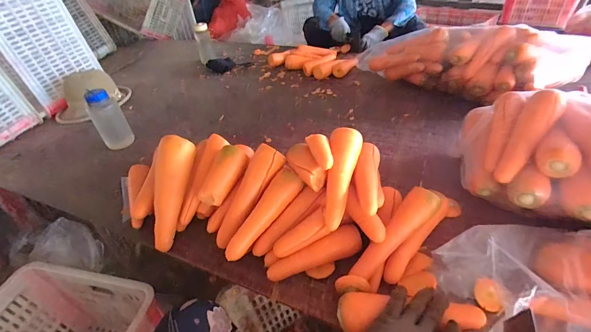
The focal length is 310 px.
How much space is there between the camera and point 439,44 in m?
0.874

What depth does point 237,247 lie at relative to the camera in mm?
541

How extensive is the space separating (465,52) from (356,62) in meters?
0.404

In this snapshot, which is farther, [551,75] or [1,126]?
[1,126]

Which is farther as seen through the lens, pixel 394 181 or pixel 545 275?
pixel 394 181

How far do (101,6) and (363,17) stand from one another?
1469 mm

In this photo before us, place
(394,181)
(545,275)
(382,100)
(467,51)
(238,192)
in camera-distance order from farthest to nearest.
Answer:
(382,100), (467,51), (394,181), (238,192), (545,275)

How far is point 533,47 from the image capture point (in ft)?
2.629

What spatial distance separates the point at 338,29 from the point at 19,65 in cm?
122.6

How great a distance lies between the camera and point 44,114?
112.3 centimetres

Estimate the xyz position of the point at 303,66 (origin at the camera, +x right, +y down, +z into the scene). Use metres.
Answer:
(0.031, -0.388, 1.185)

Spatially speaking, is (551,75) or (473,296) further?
(551,75)

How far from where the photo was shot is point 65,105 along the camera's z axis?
114.6 centimetres

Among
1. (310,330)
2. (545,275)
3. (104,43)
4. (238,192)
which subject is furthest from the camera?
(104,43)

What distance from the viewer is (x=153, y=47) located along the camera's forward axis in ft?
4.748

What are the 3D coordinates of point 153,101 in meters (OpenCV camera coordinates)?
(-0.518, -0.235, 1.115)

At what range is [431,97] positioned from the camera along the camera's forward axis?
97.2cm

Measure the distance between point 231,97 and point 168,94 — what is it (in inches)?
10.32

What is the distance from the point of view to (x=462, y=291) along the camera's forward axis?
48.4cm

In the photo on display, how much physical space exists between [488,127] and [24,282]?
103.7 cm

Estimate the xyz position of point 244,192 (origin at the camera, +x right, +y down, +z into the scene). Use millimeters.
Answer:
(-97, 51, 589)

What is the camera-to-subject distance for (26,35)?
3.419ft

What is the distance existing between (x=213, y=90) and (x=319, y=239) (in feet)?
2.763
